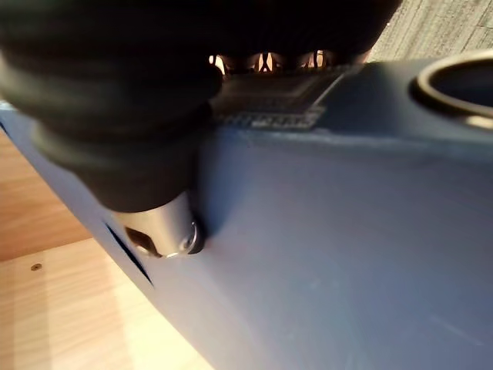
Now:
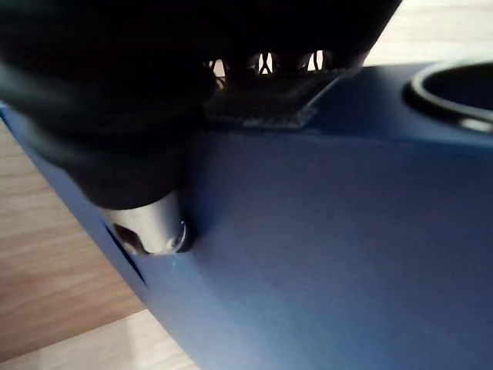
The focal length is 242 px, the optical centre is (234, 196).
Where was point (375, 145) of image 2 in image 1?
on the gripper
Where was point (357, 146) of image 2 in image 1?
on the gripper
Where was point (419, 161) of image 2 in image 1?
on the gripper
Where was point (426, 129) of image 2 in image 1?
on the gripper
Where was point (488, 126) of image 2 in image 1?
on the gripper
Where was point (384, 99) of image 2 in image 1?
on the gripper
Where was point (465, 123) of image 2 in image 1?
on the gripper
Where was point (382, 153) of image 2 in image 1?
on the gripper
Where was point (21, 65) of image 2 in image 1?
on the gripper
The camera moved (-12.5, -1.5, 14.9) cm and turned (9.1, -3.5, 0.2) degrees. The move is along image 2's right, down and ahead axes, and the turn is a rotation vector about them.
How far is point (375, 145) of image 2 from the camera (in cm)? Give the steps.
Match in image 1: it moves with the camera, so can't triangulate
Estimated depth ≈ 4.1 cm
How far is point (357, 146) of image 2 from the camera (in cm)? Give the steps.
Match in image 1: it moves with the camera, so can't triangulate
Estimated depth ≈ 4.2 cm
